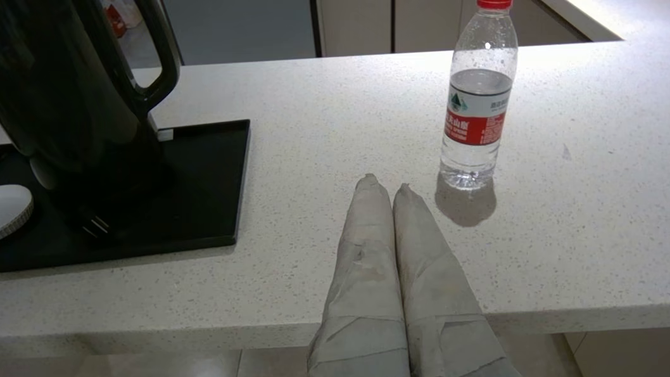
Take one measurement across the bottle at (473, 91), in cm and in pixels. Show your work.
Actual size ≈ 5.8 cm
Endpoints: (449, 87), (509, 98)
Size in pixels = sqrt((509 - 449)^2 + (98 - 87)^2) = 61 px
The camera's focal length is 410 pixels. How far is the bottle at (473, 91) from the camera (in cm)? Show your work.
Depth = focal length * actual size / size in pixels = 410 * 5.8 / 61 = 39.0 cm
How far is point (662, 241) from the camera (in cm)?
39.5
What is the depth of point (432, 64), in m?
0.710
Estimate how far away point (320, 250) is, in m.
0.408
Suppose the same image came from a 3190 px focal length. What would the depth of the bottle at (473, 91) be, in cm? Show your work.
Depth = focal length * actual size / size in pixels = 3190 * 5.8 / 61 = 303.3 cm
